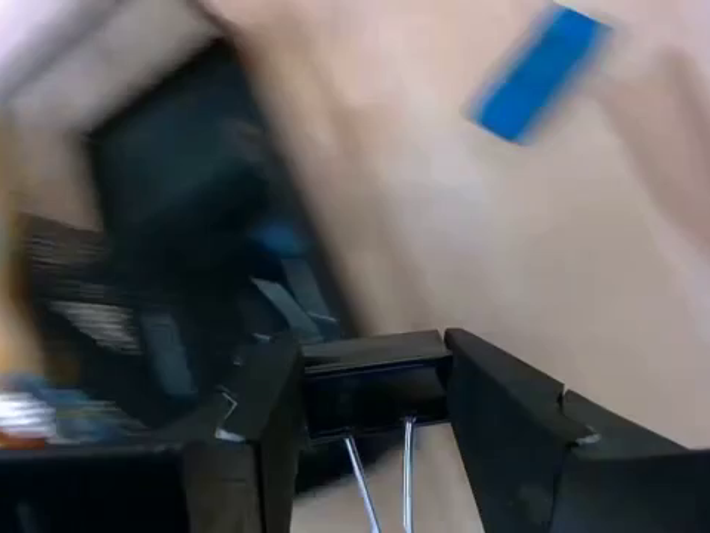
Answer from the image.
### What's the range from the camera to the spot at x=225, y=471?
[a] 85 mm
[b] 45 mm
b

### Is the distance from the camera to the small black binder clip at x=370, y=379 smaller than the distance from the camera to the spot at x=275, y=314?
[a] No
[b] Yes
b

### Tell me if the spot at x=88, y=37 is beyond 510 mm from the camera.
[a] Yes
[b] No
b

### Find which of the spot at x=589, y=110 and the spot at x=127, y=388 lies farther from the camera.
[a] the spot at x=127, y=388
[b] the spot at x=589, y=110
a

